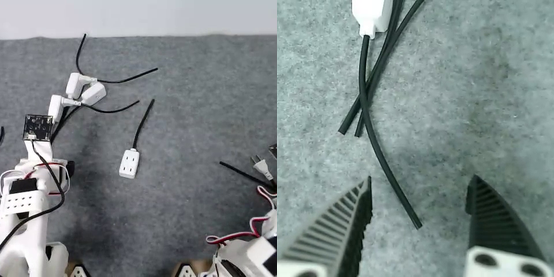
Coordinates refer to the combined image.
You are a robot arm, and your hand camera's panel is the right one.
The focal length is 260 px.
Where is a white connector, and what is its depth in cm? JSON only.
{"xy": [372, 14], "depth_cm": 16.0}
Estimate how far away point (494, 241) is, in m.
0.08
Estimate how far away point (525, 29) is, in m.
0.17
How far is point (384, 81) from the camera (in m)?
0.17
